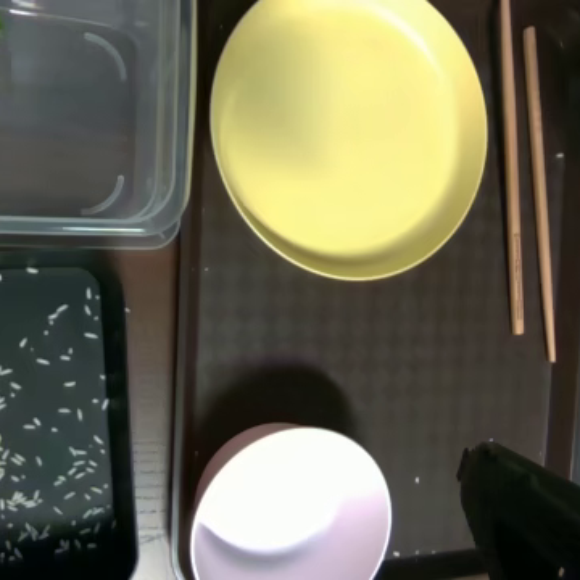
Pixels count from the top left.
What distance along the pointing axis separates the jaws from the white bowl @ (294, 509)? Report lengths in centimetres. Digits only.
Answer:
16.6
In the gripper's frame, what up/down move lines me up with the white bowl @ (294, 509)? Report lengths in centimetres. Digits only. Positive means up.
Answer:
-19.9
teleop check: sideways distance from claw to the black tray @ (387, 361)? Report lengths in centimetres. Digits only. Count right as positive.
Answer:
11.2
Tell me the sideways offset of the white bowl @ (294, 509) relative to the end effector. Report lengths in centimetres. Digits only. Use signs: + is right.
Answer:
4.7
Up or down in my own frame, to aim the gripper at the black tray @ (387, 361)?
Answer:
down
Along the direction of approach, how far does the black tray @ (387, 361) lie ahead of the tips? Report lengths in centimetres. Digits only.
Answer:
22.4
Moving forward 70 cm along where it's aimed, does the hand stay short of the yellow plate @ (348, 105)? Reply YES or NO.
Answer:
NO
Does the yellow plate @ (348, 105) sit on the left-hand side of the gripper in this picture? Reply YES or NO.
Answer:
NO
